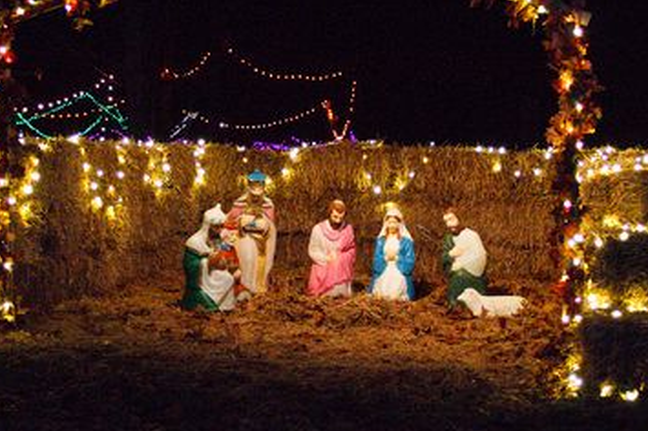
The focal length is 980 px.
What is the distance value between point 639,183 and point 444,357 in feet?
8.26

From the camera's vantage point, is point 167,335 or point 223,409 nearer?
point 223,409

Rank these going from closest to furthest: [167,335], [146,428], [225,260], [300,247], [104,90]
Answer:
[146,428] → [167,335] → [225,260] → [300,247] → [104,90]

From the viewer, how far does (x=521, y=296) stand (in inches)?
517

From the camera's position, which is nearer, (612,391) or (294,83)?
(612,391)

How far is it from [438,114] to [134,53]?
43.0 ft

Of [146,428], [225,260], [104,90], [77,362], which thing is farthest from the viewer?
[104,90]

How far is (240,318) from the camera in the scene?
37.3 ft

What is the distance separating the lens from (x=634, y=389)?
750 cm

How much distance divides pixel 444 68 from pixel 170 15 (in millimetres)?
9886

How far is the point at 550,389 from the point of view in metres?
8.04

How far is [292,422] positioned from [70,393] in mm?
1834

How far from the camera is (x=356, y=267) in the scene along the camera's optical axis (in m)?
15.9

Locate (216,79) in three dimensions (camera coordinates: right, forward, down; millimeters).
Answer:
(-2941, 26901, -3718)

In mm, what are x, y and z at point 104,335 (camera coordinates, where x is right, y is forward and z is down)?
(-2280, 10225, 1247)

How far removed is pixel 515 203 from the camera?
15.3 metres

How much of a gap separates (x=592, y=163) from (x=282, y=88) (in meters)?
20.7

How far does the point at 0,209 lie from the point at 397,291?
16.9 feet

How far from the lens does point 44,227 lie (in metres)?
11.5

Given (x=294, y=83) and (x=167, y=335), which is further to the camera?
(x=294, y=83)

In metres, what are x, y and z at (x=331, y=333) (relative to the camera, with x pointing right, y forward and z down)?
(0.08, 10.69, 1.29)

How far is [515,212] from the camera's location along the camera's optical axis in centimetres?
1535

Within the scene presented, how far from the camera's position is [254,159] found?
16080 mm
